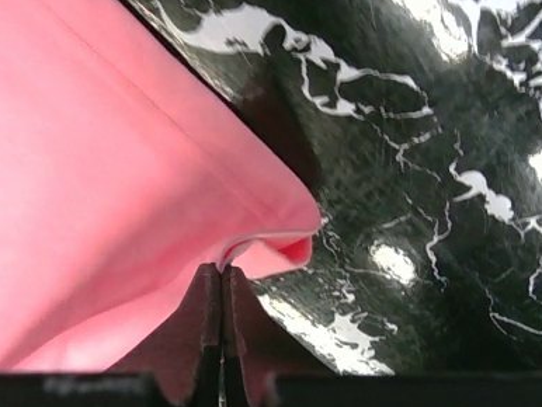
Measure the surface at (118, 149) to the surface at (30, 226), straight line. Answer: 6.0 cm
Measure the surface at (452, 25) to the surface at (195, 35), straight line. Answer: 7.5 cm
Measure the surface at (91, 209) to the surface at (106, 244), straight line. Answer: 1.9 cm
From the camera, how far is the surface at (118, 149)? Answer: 19.2 cm
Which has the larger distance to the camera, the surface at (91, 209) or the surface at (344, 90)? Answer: the surface at (91, 209)
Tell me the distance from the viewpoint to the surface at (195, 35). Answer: 16.6 cm
